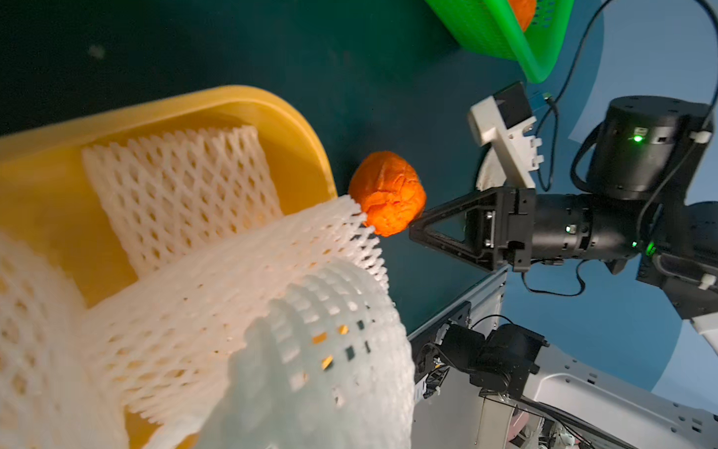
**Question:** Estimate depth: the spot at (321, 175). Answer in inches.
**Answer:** 7.7 inches.

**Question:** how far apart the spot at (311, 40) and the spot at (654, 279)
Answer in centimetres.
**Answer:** 31.6 centimetres.

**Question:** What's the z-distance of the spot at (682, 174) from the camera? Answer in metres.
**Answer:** 0.225 metres.

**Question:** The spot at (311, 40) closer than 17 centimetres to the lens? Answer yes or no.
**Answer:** No.

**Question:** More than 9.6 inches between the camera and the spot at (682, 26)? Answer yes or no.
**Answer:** Yes.

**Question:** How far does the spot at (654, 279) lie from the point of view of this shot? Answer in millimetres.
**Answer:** 244 millimetres.

